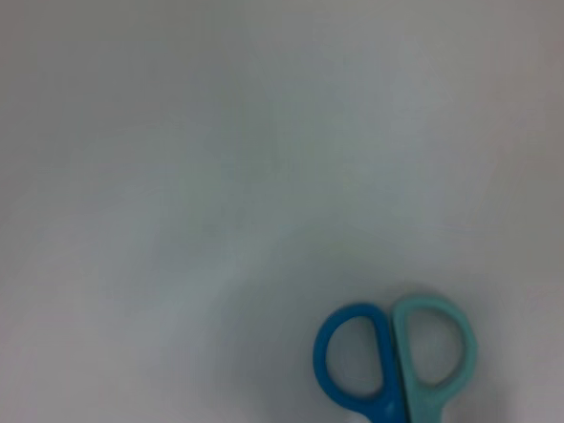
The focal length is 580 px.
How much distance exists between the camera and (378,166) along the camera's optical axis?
198 mm

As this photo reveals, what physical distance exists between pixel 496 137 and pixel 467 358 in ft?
0.246

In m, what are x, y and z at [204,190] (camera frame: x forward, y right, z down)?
(0.199, -0.027, -0.007)

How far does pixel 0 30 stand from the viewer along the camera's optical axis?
207mm

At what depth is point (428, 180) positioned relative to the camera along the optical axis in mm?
197

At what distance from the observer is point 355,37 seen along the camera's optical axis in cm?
20.2

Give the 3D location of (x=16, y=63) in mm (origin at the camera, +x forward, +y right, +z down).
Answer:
(205, -93, -52)

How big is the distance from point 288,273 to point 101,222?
0.216ft

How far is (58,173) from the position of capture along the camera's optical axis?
20.1 centimetres

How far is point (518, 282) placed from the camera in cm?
19.4

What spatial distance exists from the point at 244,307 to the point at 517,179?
4.03 inches

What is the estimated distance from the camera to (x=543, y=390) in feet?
0.626

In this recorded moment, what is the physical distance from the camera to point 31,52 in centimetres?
20.6

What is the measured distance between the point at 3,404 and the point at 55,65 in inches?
4.58

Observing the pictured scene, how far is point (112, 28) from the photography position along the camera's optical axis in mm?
206

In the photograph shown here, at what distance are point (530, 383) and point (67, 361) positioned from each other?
0.502 ft

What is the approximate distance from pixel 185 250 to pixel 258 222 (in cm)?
2.7

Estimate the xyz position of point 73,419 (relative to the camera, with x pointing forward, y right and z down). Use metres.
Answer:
(0.194, -0.069, 0.069)
